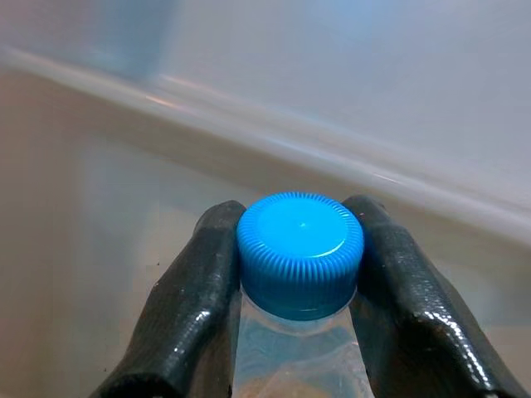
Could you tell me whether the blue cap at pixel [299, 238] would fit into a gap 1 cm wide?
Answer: No.
